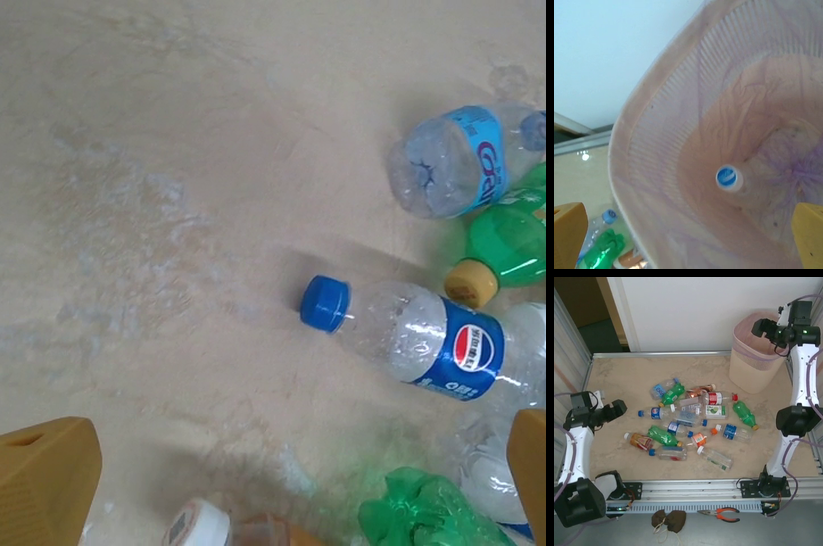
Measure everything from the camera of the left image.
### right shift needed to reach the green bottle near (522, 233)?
Yes

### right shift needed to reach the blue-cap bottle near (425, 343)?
Yes

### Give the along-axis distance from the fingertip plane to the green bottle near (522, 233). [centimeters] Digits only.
20

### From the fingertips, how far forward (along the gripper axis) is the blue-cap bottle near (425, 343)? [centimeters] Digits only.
13

